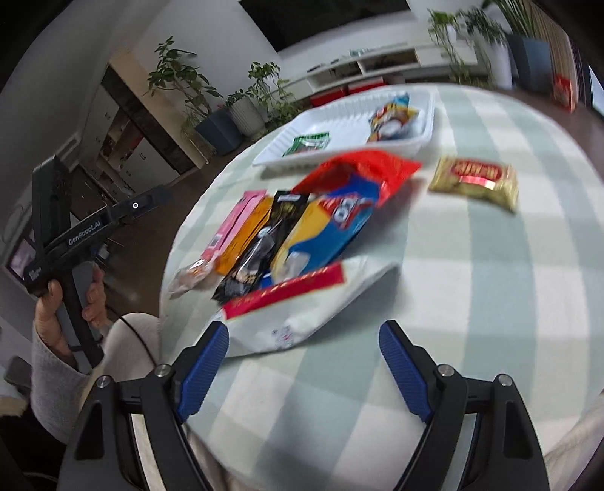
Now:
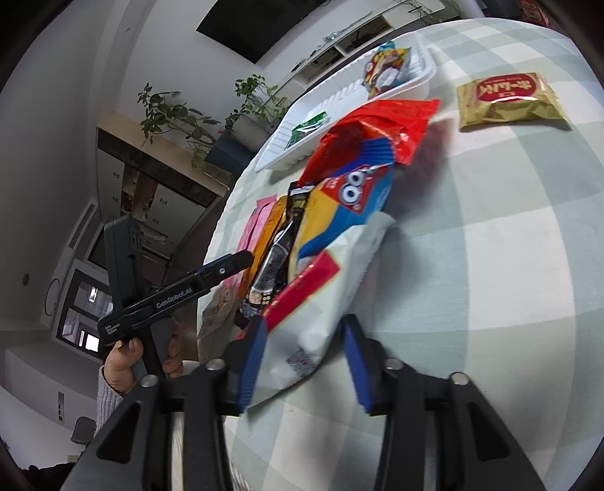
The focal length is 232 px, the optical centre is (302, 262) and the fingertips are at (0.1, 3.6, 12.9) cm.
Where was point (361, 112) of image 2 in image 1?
[358, 155]
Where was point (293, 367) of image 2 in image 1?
[274, 338]
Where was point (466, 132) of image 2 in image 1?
[432, 193]
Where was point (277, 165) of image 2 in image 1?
[273, 165]
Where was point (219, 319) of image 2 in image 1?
[191, 283]
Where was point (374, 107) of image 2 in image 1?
[369, 154]
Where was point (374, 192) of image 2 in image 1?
[357, 218]
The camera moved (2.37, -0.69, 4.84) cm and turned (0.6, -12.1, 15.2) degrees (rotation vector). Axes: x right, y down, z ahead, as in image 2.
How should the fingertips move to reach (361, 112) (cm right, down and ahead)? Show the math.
Same point in image 1: (358, 155)
Lens distortion: too large to triangulate
Estimated depth ≈ 12.9 cm
Right of the camera ≈ 3.9 cm
Down from the camera ≈ -10.1 cm
From the fingertips = (right, down, depth) - fingertips = (3.9, -10.1, 12.9) - (0.1, 3.6, 12.9) = (3.8, -13.7, 0.0) cm
Is that point where the fingertips would close? no
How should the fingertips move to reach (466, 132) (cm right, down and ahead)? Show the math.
Same point in image 1: (432, 193)
Lens distortion: too large to triangulate
Estimated depth ≈ 11.1 cm
Right of the camera ≈ 11.3 cm
Down from the camera ≈ -8.9 cm
From the fingertips = (right, down, depth) - fingertips = (11.3, -8.9, 11.1) - (0.1, 3.6, 12.9) = (11.2, -12.5, -1.8) cm
Is that point where the fingertips would close? no
